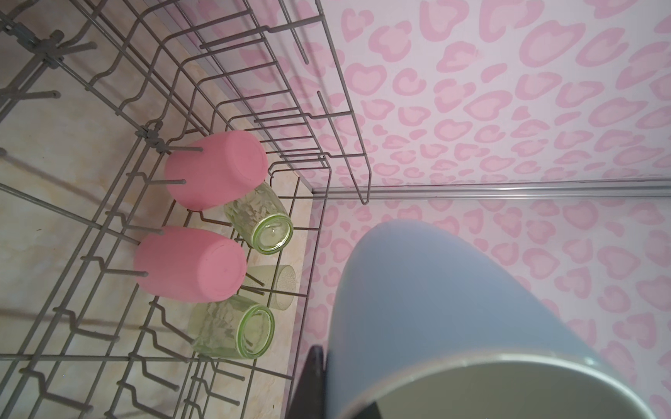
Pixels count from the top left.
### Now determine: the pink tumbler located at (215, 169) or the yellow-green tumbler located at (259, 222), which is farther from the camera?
The yellow-green tumbler, I'd say.

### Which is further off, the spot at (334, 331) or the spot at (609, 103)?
The farther one is the spot at (609, 103).

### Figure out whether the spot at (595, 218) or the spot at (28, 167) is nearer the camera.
That's the spot at (28, 167).

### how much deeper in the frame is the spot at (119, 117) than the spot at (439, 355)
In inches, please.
9.3 inches more distance.

